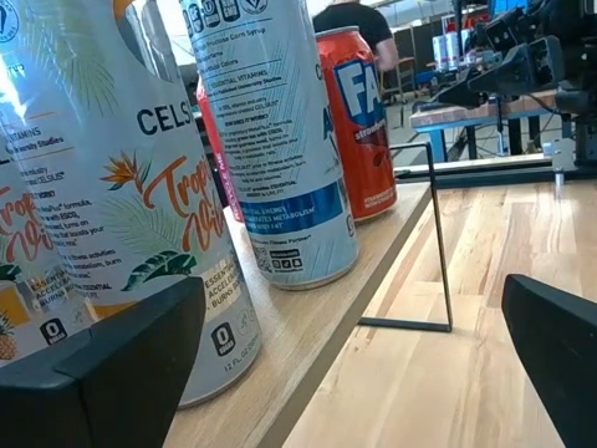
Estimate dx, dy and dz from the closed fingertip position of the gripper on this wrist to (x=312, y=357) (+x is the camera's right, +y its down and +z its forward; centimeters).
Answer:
(-1.0, 3.2, 4.7)

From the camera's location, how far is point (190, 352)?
0.323 feet

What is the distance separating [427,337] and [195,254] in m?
0.296

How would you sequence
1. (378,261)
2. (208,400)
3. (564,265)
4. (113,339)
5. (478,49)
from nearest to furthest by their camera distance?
(113,339) → (208,400) → (378,261) → (564,265) → (478,49)

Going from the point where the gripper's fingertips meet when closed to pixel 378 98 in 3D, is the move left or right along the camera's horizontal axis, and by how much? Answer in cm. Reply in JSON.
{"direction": "right", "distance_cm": 3.7}

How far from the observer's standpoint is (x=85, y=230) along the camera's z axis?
0.408 ft

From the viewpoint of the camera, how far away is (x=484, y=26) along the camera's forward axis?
1.831 ft

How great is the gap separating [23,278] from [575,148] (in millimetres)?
743

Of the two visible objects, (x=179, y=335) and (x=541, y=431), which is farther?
(x=541, y=431)

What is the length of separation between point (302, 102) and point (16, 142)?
0.108 metres

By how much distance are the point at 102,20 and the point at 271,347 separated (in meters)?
0.129

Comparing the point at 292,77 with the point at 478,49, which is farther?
the point at 478,49

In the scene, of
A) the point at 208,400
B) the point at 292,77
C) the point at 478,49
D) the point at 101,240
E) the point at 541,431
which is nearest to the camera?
the point at 101,240

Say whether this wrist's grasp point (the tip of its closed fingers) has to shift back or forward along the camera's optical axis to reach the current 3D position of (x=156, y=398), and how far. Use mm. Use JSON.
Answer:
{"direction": "back", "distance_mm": 26}

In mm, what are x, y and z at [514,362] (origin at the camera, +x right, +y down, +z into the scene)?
(174, 111, 312)

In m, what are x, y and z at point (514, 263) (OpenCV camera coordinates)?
(0.245, 0.044, 0.443)

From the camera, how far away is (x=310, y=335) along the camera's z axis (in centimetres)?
17.0

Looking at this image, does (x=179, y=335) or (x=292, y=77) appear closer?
(x=179, y=335)

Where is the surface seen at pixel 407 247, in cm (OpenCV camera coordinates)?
(15.0, 3.2, 54.8)

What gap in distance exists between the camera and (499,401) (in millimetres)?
284

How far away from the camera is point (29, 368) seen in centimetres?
6.3

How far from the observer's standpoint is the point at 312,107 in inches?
7.24

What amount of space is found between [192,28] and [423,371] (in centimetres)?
30.0

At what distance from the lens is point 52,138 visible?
0.386ft

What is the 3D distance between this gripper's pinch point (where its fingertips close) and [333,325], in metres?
0.069

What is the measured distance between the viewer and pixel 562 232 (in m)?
0.474
